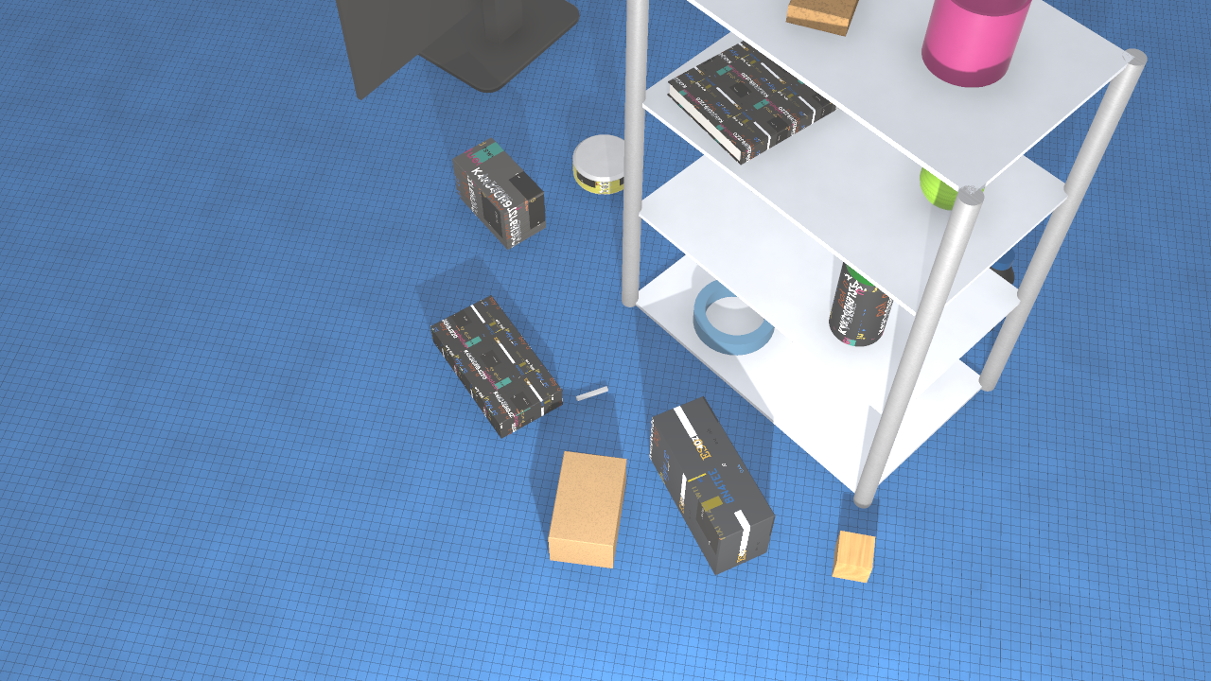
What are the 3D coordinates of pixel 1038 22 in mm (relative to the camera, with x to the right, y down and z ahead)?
(392, -289, 1196)

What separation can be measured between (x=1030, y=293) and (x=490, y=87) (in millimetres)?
833

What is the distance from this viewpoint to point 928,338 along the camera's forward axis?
4.065ft

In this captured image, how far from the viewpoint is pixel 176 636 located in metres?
1.447

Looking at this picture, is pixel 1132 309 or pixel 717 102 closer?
pixel 717 102

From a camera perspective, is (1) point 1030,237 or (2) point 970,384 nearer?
(2) point 970,384

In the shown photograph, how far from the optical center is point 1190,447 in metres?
1.578

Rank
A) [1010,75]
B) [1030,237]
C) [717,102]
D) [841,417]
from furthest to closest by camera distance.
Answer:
[1030,237]
[841,417]
[717,102]
[1010,75]

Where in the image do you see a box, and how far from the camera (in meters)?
[500,193], 1.700 meters

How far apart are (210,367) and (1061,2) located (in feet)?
4.449

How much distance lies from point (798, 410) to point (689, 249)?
0.252m

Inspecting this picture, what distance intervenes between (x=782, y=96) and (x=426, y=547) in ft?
2.097

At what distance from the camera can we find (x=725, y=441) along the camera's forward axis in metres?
1.474

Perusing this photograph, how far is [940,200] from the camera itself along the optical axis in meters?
1.277

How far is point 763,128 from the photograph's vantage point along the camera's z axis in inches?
52.83

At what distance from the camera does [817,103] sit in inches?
53.58

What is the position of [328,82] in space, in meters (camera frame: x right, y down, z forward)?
(-0.401, -0.374, 1.914)

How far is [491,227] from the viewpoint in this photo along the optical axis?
174.8cm
